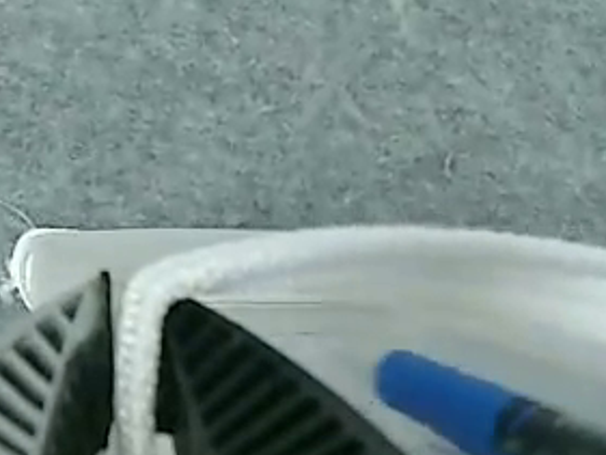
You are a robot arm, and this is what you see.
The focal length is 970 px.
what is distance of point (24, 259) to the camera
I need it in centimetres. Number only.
32.2

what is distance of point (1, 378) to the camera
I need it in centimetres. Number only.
10.8

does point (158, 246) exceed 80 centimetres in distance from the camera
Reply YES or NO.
NO

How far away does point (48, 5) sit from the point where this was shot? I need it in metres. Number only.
0.372

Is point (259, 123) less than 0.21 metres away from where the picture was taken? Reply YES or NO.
NO

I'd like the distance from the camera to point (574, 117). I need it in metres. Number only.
0.422

